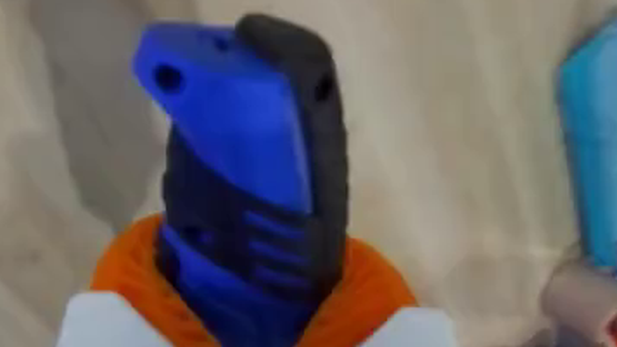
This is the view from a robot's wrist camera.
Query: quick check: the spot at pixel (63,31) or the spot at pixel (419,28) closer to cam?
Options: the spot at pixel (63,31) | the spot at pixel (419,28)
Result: the spot at pixel (63,31)
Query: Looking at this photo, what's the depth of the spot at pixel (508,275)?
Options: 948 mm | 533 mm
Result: 533 mm
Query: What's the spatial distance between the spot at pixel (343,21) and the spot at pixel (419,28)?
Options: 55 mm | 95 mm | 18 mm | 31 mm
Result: 55 mm
